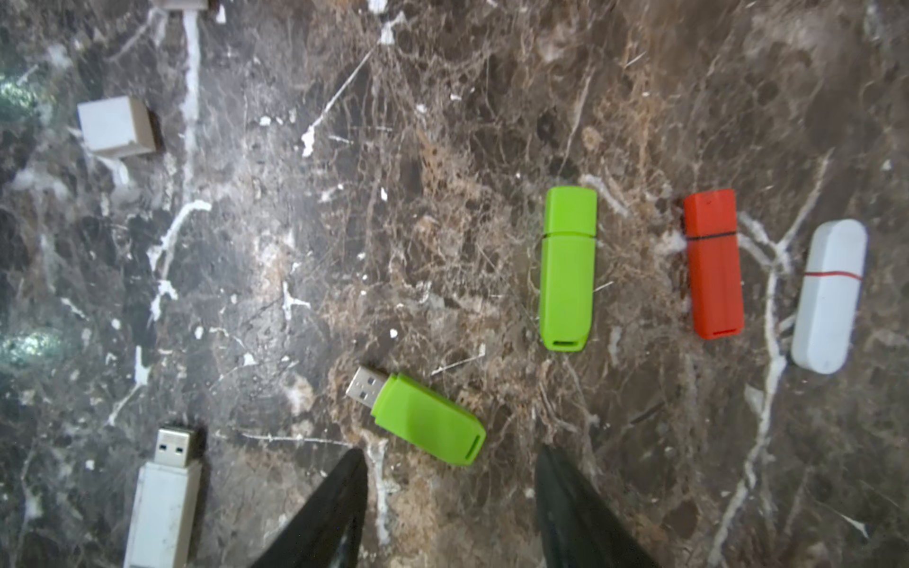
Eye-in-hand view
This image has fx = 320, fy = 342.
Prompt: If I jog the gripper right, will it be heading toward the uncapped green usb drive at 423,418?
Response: no

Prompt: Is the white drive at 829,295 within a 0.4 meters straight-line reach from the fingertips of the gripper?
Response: yes

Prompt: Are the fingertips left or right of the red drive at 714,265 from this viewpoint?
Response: left

